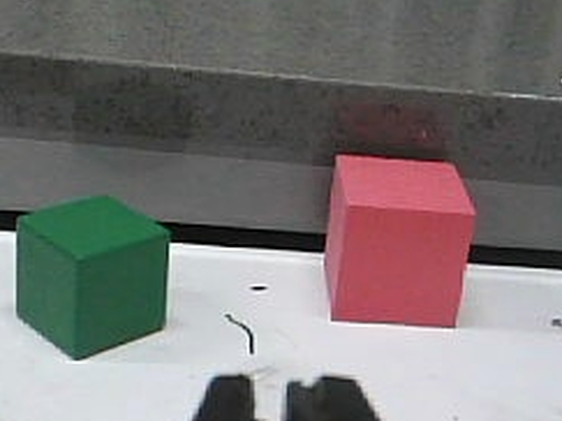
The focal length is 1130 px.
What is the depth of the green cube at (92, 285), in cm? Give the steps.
True size: about 7.0 cm
Endpoints: (92, 197), (92, 355)
Size in the image = 355 - 197 = 158 px
Distance from the camera = focal length * true size / size in the image = 1130 * 7.0 / 158 = 50.1 cm
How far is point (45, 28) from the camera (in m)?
0.584
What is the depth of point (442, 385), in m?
0.487
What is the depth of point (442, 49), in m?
0.626
